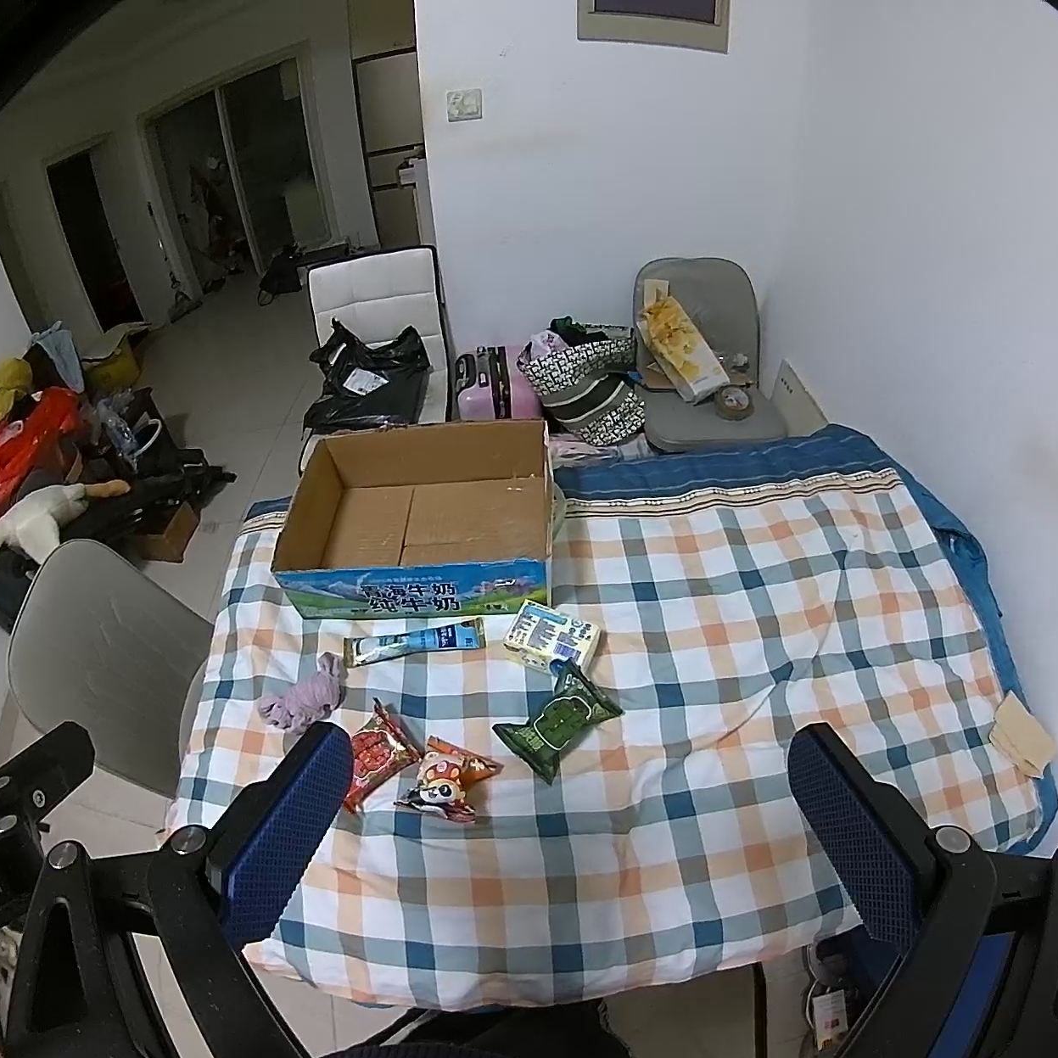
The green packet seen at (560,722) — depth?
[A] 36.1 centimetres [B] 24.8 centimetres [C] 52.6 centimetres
C
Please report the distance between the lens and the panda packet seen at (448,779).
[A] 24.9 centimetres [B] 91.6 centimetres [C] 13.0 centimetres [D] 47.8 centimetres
D
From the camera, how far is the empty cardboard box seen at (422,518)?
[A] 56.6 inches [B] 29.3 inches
B
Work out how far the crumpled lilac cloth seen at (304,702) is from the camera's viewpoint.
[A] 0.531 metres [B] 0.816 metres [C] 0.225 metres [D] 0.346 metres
A
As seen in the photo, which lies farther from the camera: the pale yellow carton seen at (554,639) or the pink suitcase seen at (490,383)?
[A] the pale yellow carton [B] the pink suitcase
B
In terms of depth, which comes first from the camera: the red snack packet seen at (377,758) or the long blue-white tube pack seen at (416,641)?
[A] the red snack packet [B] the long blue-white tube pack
A
